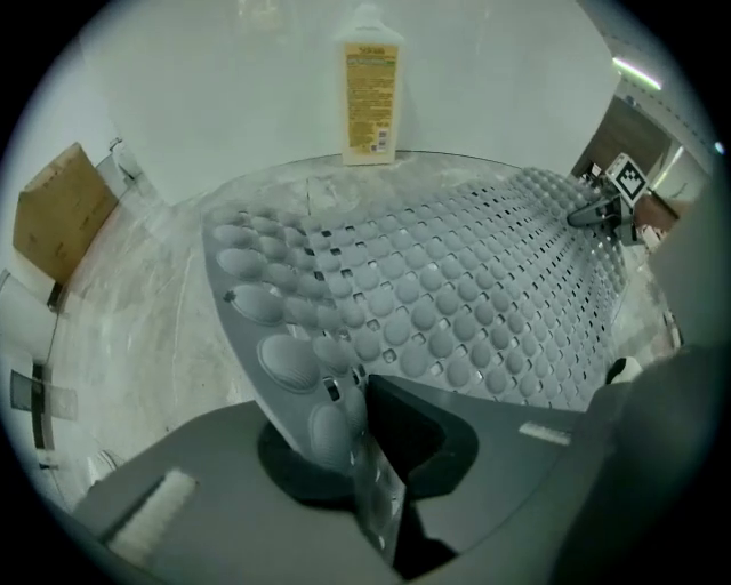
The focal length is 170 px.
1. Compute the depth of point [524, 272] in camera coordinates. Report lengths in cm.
16.6 centimeters
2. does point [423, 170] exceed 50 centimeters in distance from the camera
no
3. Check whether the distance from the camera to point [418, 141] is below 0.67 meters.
yes
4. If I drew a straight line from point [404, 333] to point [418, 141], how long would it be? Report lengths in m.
0.404 meters
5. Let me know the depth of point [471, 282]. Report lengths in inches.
6.2 inches
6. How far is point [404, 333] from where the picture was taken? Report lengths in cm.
13.4 centimeters
